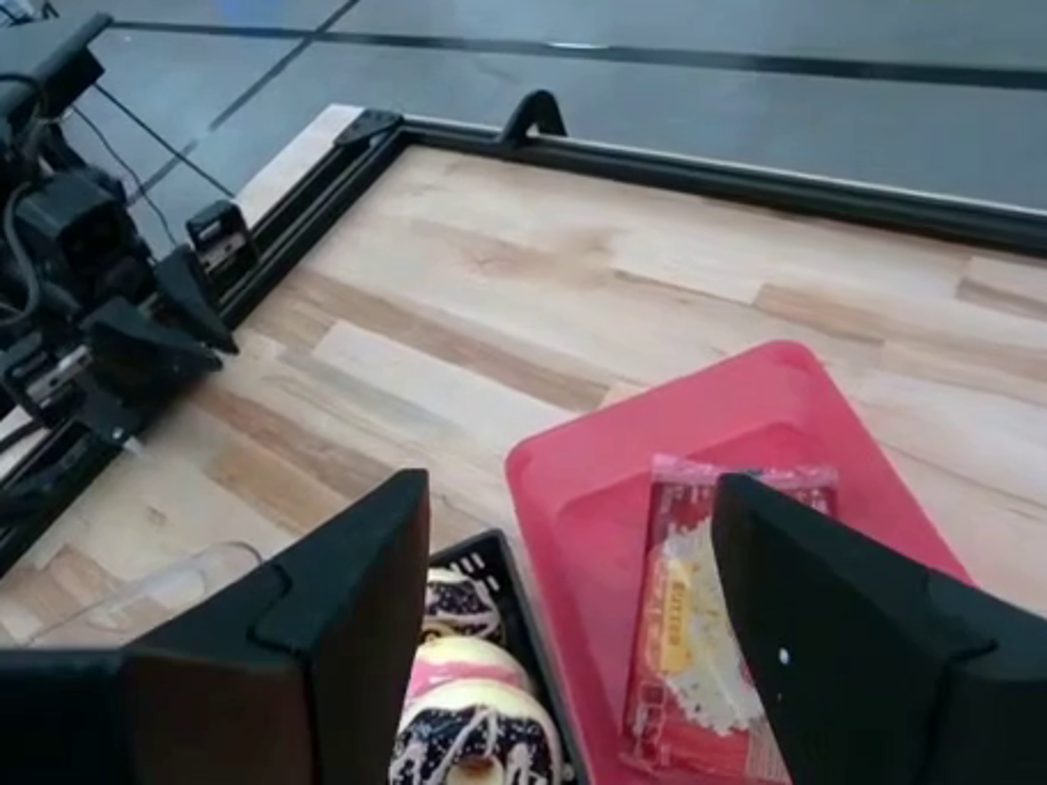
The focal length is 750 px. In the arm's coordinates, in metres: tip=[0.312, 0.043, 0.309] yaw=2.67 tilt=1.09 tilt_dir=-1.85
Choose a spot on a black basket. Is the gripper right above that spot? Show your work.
Black basket: pixel (481, 556)
Spot straight below the gripper: below the picture
Error right in the picture ≈ -0.126 m
Error up in the picture ≈ 0.140 m
Picture right, in the arm's axes = (cos(yaw), sin(yaw)) = (cos(2.67), sin(2.67)) = (-0.891, 0.454)
Picture up, in the arm's axes = (-sin(yaw), cos(yaw)) = (-0.454, -0.891)
Move = error right × picture right + error up × picture up = -0.126 × (-0.891, 0.454) + 0.140 × (-0.454, -0.891) = (0.049, -0.182) m
Target = tip + move = (0.312, 0.043) + (0.049, -0.182) = (0.361, -0.139) m
Distance to move = √(0.049² + (-0.182)²) = 0.188 m
Lined up (within 0.02 m)? 0.188 ≥ 0.02, so no
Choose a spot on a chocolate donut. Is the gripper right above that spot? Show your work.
Chocolate donut: pixel (481, 737)
Spot straight below the gripper: below the picture
Error right in the picture ≈ -0.112 m
Error up in the picture ≈ 0.034 m
Picture right, in the arm's axes = (cos(yaw), sin(yaw)) = (cos(2.67), sin(2.67)) = (-0.891, 0.454)
Picture up, in the arm's axes = (-sin(yaw), cos(yaw)) = (-0.454, -0.891)
Move = error right × picture right + error up × picture up = -0.112 × (-0.891, 0.454) + 0.034 × (-0.454, -0.891) = (0.084, -0.081) m
Target = tip + move = (0.312, 0.043) + (0.084, -0.081) = (0.396, -0.038) m
Distance to move = √(0.084² + (-0.081)²) = 0.117 m
Lined up (within 0.02 m)? 0.117 ≥ 0.02, so no
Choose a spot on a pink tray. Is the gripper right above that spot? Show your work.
Pink tray: pixel (756, 414)
Spot straight below the gripper: below the picture
Error right in the picture ≈ 0.042 m
Error up in the picture ≈ 0.226 m
Picture right, in the arm's axes = (cos(yaw), sin(yaw)) = (cos(2.67), sin(2.67)) = (-0.891, 0.454)
Picture up, in the arm's axes = (-sin(yaw), cos(yaw)) = (-0.454, -0.891)
Move = error right × picture right + error up × picture up = 0.042 × (-0.891, 0.454) + 0.226 × (-0.454, -0.891) = (-0.140, -0.182) m
Target = tip + move = (0.312, 0.043) + (-0.140, -0.182) = (0.172, -0.139) m
Distance to move = √((-0.140)² + (-0.182)²) = 0.230 m
Lined up (within 0.02 m)? 0.230 ≥ 0.02, so no
